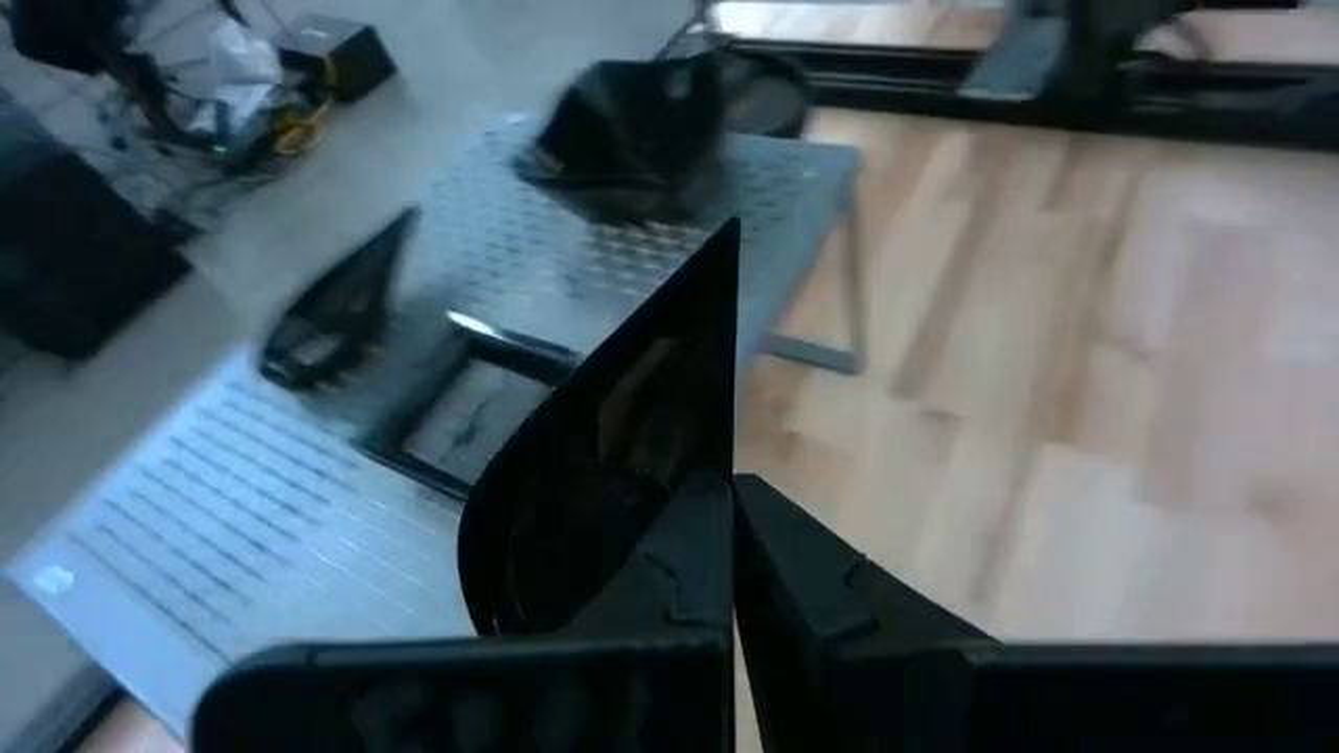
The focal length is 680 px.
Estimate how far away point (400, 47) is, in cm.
294.9
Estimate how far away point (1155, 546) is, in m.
0.332
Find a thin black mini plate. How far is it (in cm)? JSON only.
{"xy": [494, 369], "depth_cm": 27.5}
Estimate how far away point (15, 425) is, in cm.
195.6
